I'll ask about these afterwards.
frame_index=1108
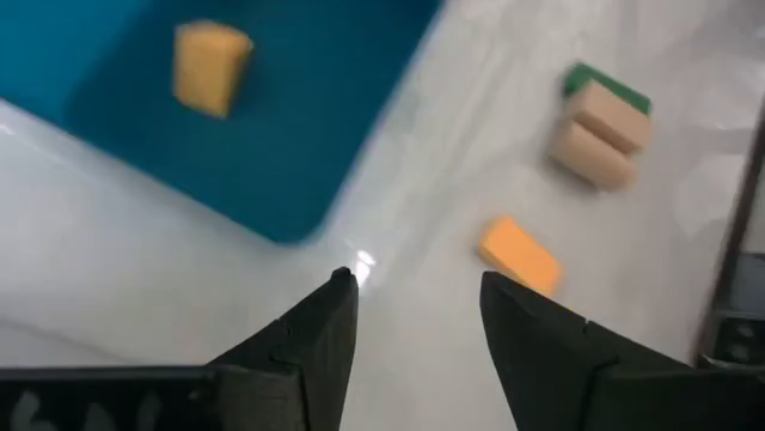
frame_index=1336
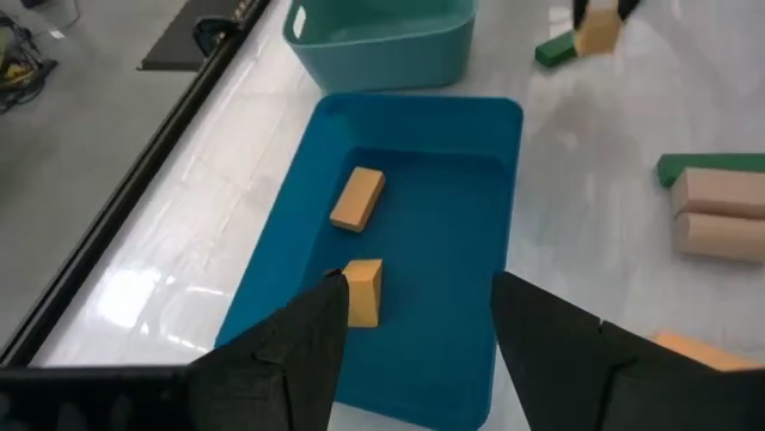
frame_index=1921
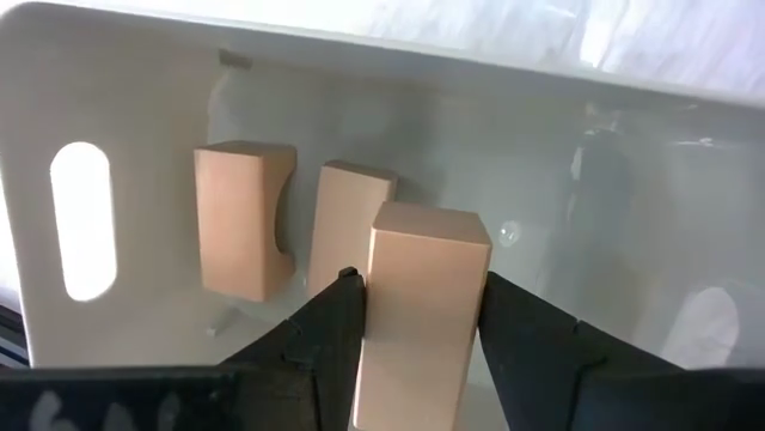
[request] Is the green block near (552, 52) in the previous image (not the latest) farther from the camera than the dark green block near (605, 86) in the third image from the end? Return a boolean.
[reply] true
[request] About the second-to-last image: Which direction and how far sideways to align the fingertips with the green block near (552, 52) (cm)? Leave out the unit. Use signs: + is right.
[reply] 16.8
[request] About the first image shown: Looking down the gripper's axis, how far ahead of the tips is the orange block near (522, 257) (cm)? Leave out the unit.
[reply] 15.2
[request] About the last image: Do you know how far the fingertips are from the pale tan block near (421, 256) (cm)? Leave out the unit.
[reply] 1.8
